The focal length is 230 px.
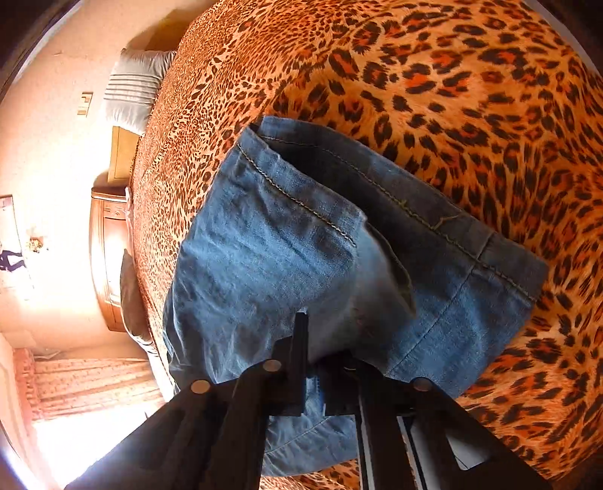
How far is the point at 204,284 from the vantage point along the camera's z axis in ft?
0.66

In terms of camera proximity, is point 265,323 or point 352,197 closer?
point 352,197

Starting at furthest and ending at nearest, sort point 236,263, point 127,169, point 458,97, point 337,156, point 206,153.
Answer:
1. point 127,169
2. point 206,153
3. point 236,263
4. point 337,156
5. point 458,97

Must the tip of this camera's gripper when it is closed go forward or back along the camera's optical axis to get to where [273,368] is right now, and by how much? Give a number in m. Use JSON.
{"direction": "back", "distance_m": 0.052}

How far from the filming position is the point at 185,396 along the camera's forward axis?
0.197 feet

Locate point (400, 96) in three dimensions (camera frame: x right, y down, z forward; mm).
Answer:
(50, -85, 92)

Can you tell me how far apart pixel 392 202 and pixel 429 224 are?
20 millimetres

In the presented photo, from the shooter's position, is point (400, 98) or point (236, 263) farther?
point (236, 263)

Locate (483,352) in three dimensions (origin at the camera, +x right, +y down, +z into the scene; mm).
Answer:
(72, 38, 68)

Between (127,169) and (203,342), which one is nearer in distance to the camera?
(203,342)

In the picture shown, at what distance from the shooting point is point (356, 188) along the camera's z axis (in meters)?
0.11

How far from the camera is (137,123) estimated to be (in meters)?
0.81

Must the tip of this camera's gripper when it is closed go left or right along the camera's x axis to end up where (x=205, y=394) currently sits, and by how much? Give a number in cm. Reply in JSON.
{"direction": "left", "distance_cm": 3.5}

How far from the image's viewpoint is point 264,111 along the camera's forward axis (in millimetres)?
159

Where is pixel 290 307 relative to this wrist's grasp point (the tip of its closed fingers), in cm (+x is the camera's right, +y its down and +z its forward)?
(-1.1, -0.7, 1.0)

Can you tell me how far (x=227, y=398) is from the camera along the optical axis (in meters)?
0.07

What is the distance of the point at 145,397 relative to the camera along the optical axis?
6.223 ft

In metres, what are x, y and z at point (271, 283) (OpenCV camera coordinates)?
(-0.022, 0.016, 0.148)

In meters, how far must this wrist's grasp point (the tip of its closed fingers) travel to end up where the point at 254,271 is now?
0.05

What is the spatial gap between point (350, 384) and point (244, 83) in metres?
0.27

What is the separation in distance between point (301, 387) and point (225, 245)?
0.429ft

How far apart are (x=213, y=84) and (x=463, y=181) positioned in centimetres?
33.1

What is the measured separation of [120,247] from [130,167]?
2.434 feet

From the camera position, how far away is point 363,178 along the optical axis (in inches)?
4.14

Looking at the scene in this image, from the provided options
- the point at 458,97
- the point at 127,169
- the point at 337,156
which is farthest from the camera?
the point at 127,169

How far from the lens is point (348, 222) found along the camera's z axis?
0.10 metres

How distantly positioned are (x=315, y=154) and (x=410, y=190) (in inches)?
2.32
